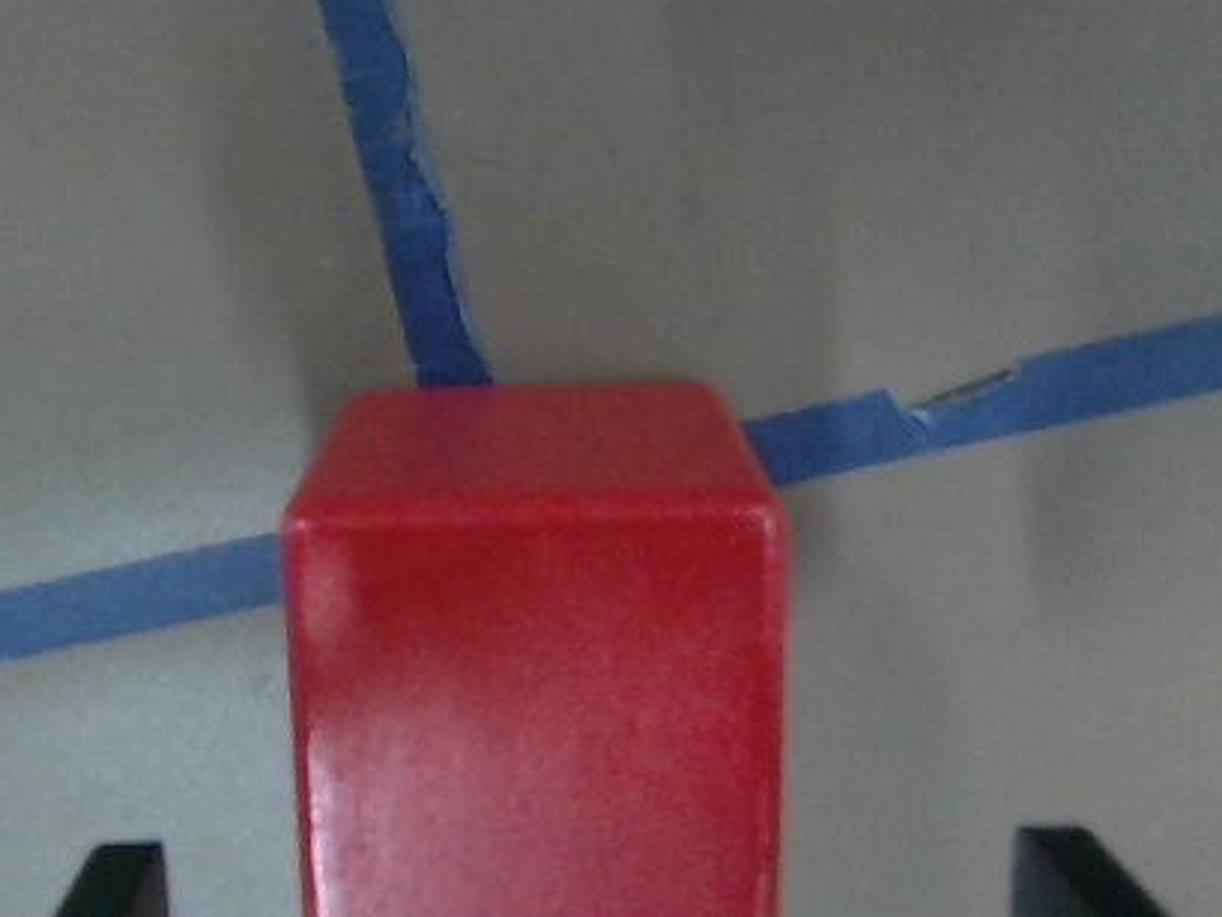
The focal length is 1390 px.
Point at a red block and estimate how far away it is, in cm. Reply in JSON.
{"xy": [536, 574], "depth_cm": 13.5}
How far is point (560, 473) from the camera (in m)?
0.143
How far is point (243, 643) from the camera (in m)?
0.192
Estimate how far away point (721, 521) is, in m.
0.133
